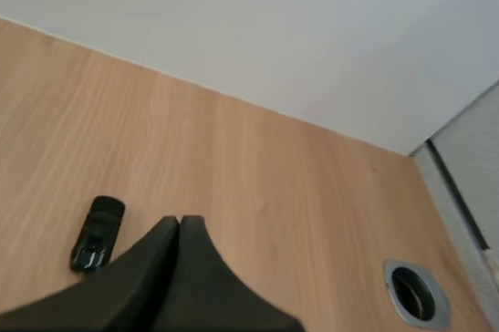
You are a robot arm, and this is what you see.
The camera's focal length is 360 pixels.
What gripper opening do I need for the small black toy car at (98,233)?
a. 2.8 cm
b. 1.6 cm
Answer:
a
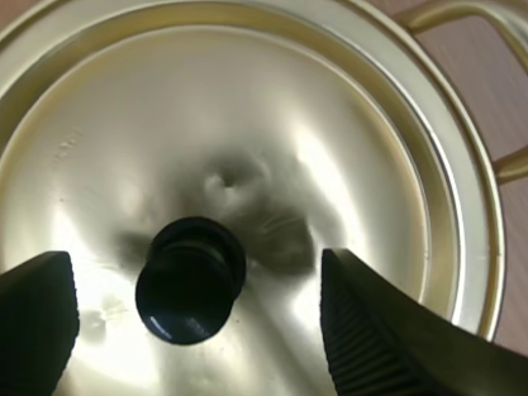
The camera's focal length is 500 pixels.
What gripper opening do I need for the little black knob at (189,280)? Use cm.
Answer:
2.3 cm
